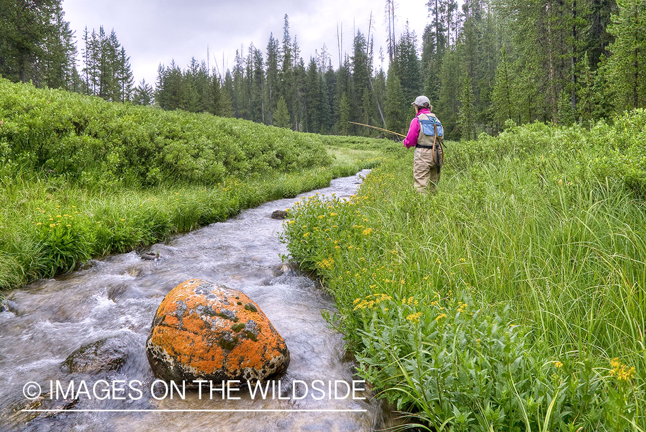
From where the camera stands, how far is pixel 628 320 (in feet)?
7.16

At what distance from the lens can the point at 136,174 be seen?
888 centimetres

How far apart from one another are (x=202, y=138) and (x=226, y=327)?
9.72 meters

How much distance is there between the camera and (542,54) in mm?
20188

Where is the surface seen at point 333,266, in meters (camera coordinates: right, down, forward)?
(0.13, 0.60, 4.10)

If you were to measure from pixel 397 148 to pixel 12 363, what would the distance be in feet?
97.3

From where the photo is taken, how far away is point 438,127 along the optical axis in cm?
705

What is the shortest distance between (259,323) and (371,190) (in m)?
5.68

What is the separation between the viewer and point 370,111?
5591 cm

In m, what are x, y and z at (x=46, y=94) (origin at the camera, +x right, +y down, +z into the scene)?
(-7.53, -3.31, 9.30)

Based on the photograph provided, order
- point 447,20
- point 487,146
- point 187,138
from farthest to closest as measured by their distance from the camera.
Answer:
point 447,20 → point 187,138 → point 487,146

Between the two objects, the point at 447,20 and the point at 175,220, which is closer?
the point at 175,220

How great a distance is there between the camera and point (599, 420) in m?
1.63

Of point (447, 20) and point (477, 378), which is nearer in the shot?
point (477, 378)

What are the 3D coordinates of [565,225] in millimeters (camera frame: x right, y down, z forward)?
(2398, 94, 3379)

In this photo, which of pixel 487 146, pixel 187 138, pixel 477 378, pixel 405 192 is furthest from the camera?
pixel 187 138

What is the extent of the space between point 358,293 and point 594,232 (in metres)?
2.32

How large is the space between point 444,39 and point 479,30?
627cm

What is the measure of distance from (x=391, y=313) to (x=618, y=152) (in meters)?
3.15

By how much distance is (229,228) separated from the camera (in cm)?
797

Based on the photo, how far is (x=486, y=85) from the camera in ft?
137

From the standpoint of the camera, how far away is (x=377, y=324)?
2504 mm
